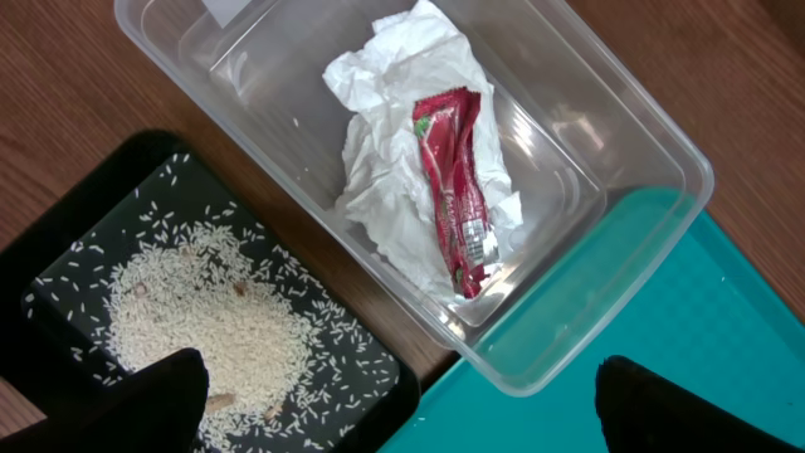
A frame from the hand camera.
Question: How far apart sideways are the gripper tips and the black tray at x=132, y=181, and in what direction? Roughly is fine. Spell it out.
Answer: Twenty centimetres to the left

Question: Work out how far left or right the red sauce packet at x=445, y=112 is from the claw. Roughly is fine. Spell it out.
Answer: Three centimetres to the right

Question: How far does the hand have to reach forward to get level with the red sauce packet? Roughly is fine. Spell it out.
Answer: Twenty-one centimetres

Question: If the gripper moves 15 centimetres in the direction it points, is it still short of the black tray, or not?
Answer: Yep

